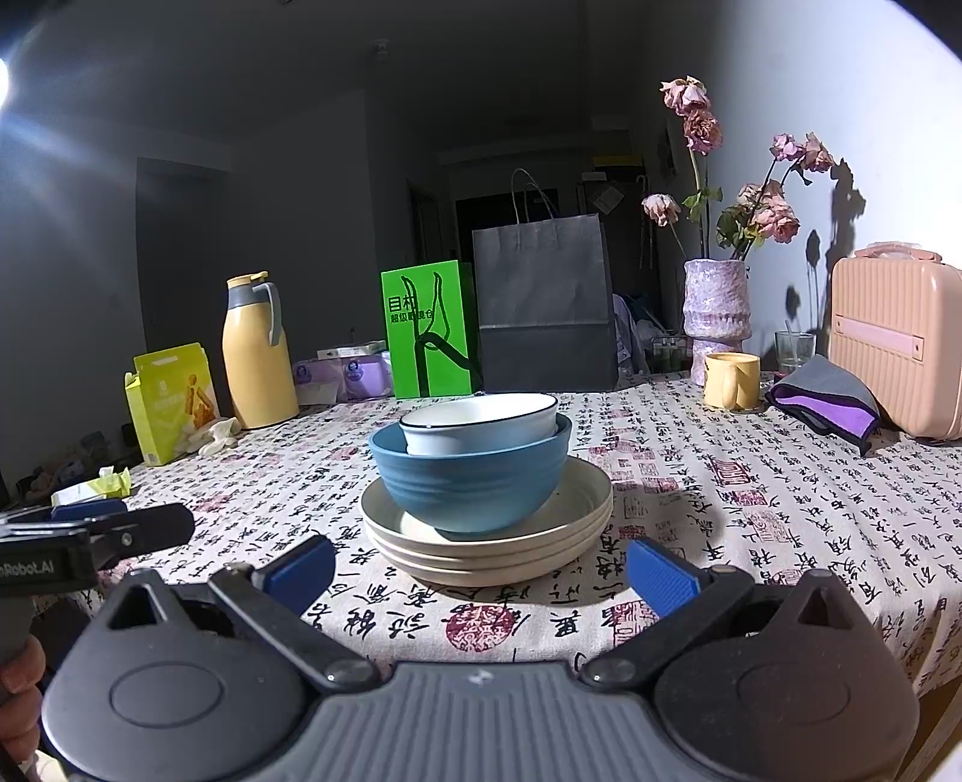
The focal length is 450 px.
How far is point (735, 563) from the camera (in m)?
0.28
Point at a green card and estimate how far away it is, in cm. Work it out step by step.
Pixel: (428, 302)
Edges: (387, 335), (477, 325)
Span in pixels = √((477 - 387)² + (335 - 325)²) = 91 px
Real span ≈ 19.3 cm
Distance from the camera = focal length · real span / span in pixels = 450 · 19.3 / 91 = 95.4 cm
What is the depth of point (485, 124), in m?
3.53
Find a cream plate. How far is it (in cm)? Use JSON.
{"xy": [582, 492], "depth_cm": 37.8}
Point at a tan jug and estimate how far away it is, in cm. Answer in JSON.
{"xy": [255, 343], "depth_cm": 80.3}
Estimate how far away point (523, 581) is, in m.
0.30
